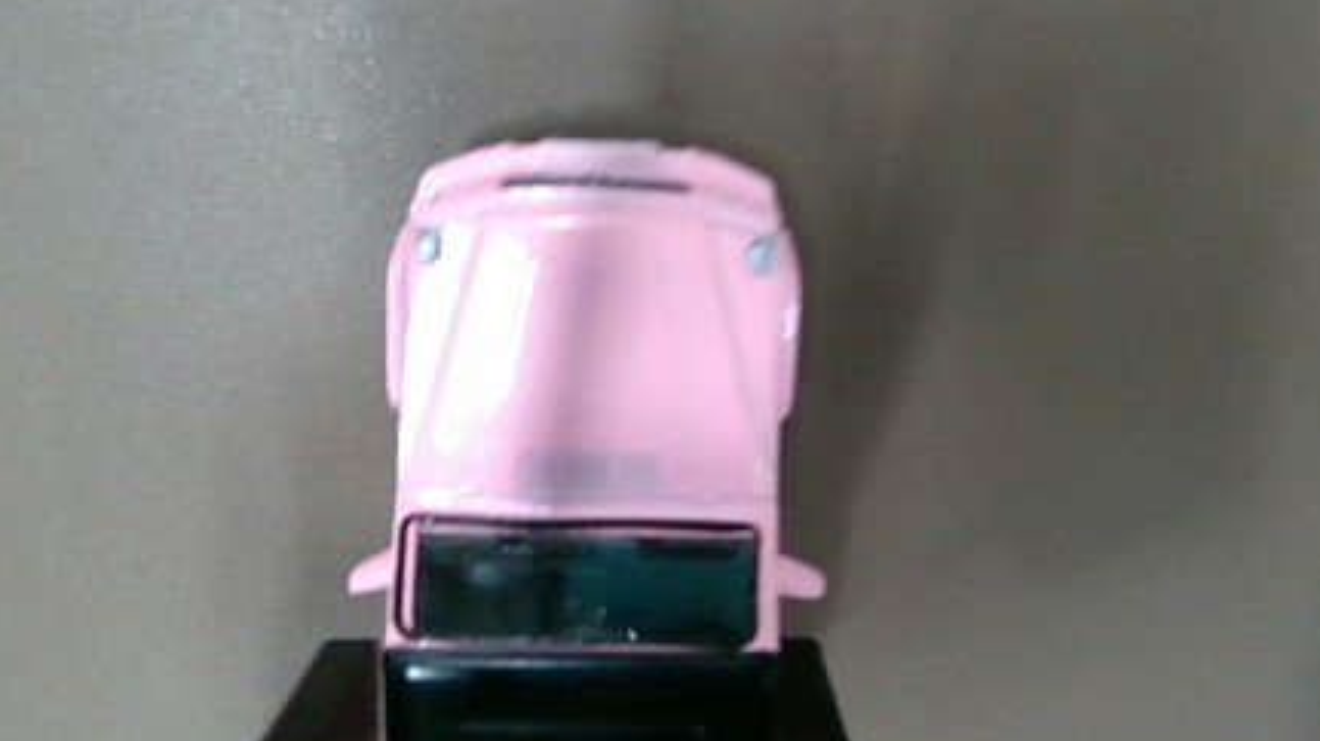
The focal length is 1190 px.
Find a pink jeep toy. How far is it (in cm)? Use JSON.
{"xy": [592, 298], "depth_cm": 14.2}
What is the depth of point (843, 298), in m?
0.167
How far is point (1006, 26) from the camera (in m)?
0.160
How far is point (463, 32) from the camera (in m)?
0.158
